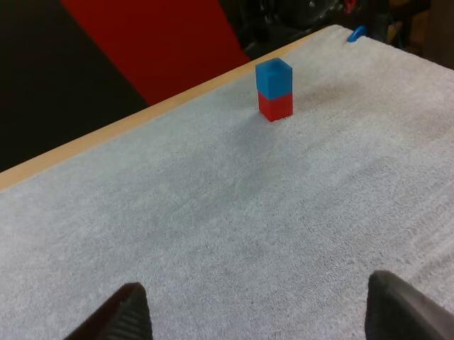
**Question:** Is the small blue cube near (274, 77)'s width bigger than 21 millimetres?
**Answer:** Yes

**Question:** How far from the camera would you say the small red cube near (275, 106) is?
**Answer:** It's about 615 millimetres away.

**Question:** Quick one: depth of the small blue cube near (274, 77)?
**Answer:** It's roughly 585 millimetres from the lens.

